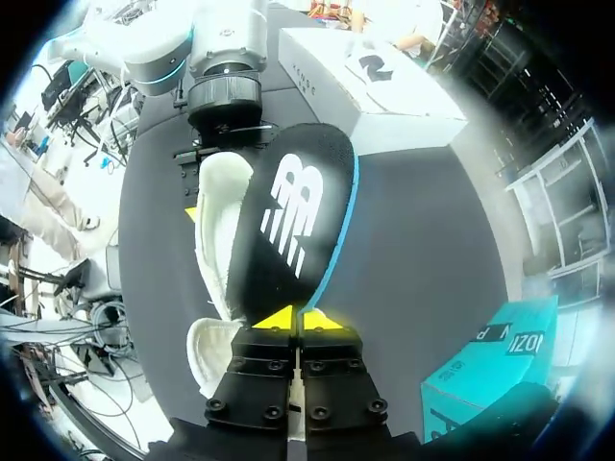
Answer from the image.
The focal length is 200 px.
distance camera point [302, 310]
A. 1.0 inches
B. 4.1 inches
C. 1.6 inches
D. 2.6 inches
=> B
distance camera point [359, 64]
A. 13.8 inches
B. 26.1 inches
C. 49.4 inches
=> A
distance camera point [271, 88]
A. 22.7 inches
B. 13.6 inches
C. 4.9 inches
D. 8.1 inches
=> B
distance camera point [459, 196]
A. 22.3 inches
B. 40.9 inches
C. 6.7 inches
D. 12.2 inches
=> D
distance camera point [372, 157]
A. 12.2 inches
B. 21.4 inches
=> A
